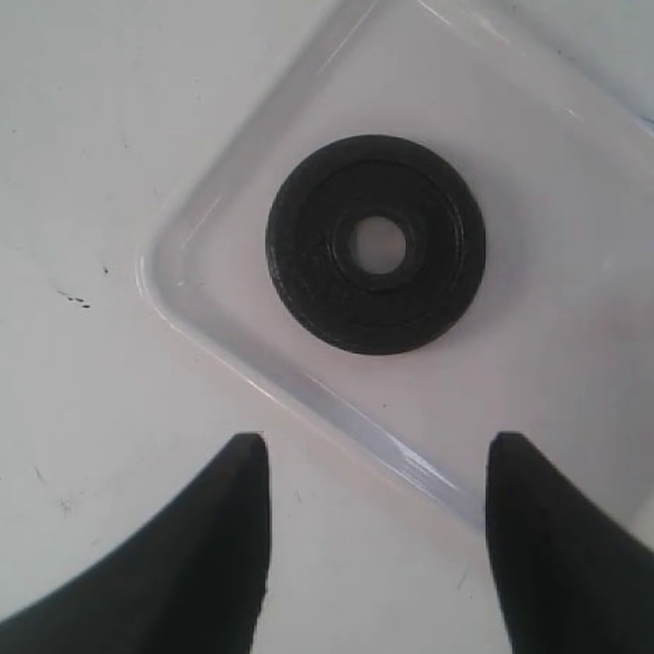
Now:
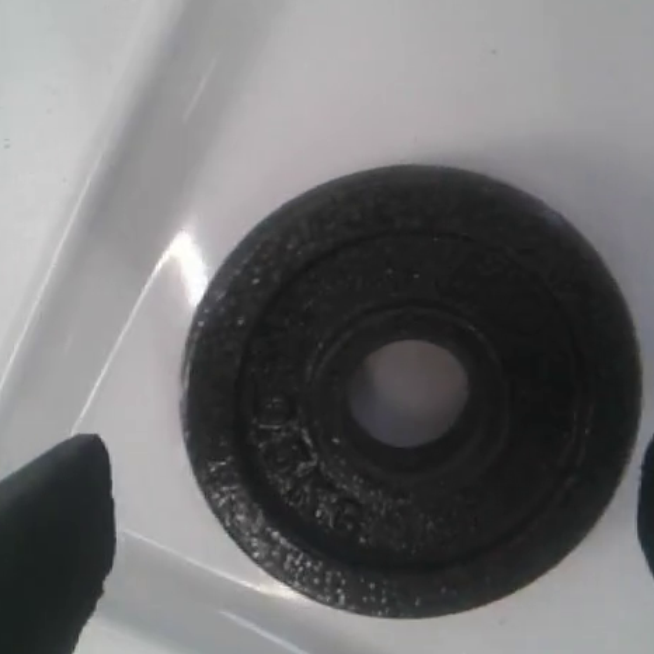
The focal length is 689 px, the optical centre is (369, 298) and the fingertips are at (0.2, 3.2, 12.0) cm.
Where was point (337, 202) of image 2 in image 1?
[357, 144]
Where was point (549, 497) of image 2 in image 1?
[442, 295]
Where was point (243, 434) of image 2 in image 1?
[297, 247]
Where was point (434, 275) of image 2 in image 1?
[395, 185]
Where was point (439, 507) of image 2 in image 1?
[389, 297]
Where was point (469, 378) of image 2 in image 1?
[407, 238]
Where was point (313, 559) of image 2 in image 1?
[323, 314]
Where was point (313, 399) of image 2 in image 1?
[333, 235]
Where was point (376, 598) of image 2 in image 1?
[353, 339]
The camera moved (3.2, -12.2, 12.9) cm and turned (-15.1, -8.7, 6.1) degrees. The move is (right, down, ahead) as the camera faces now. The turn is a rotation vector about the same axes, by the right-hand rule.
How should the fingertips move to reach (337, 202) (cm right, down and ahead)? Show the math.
Match in image 1: (357, 144)
Lens distortion: small
With the camera's turn undone = (357, 144) rotated by (15.1, 8.7, -6.1) degrees = (438, -69)
Shift in y = -69 - 202 = -271 px
Pixels from centre = -69 - 298 = -367 px
Depth = (focal length * move down - pixels from centre * move ahead) / shift = (689 * (-12.2) - (-367) * 12.9) / (-271) = (-8405.8 - (-4734.3)) / (-271) = -3671.5 / (-271) = 13.5 cm
Right of the camera = (x - centre x) * depth / focal length = (337 - 369) * 13.5 / 689 = -0.6 cm
Down from the camera = (y - centre y) * depth / focal length = (202 - 298) * 13.5 / 689 = -1.9 cm
From the fingertips = (right, down, depth) - fingertips = (-0.6, -1.9, 13.5) - (0.2, 3.2, 12.0) = (-0.8, -5.1, 1.5) cm
Between the fingers? no
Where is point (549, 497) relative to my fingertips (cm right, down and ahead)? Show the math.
Match in image 1: (442, 295)
Lens distortion: small
With the camera's turn undone = (442, 295) rotated by (15.1, 8.7, -6.1) degrees = (545, 92)
Shift in y = 92 - 497 = -405 px
Pixels from centre = 92 - 298 = -206 px
Depth = (focal length * move down - pixels from centre * move ahead) / shift = (689 * (-12.2) - (-206) * 12.9) / (-405) = (-8405.8 - (-2657.4)) / (-405) = -5748.4 / (-405) = 14.2 cm
Right of the camera = (x - centre x) * depth / focal length = (549 - 369) * 14.2 / 689 = 3.7 cm
Down from the camera = (y - centre y) * depth / focal length = (497 - 298) * 14.2 / 689 = 4.1 cm
From the fingertips = (right, down, depth) - fingertips = (3.7, 4.1, 14.2) - (0.2, 3.2, 12.0) = (3.5, 0.9, 2.2) cm
Between the fingers? no
